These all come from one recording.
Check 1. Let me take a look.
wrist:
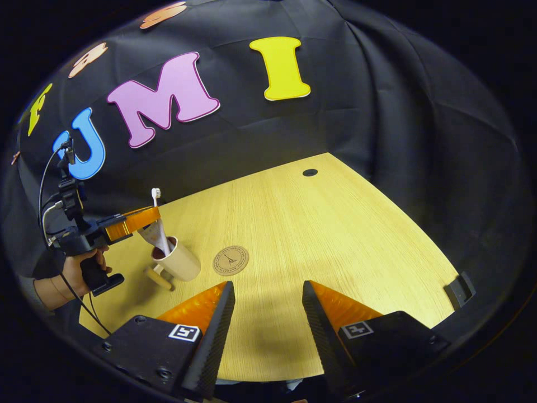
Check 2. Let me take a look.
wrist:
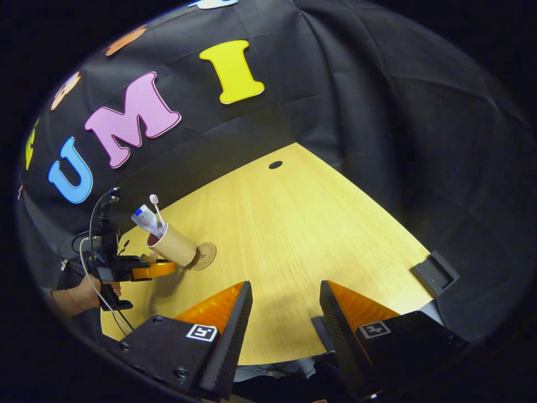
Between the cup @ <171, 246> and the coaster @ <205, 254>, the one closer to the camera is the cup.
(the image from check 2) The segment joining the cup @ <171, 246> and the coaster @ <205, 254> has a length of 99 millimetres.
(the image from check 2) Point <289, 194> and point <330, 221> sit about 160 millimetres from each other.
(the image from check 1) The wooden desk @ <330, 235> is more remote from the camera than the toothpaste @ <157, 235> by 53 millimetres.
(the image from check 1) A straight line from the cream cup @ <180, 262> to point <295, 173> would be 503 millimetres long.
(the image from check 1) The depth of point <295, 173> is 649 millimetres.
